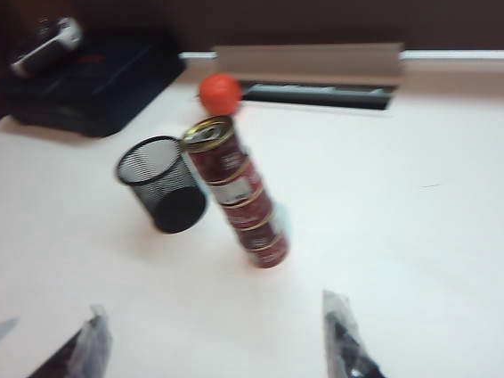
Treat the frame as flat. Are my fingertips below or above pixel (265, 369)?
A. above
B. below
A
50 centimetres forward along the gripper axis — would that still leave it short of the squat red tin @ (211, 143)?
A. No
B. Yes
A
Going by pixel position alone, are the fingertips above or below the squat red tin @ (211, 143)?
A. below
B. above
A
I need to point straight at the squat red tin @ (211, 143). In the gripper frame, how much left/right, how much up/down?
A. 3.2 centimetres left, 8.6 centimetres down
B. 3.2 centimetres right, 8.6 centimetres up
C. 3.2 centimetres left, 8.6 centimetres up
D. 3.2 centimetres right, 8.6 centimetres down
A
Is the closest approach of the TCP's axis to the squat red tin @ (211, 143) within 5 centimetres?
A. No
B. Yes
A
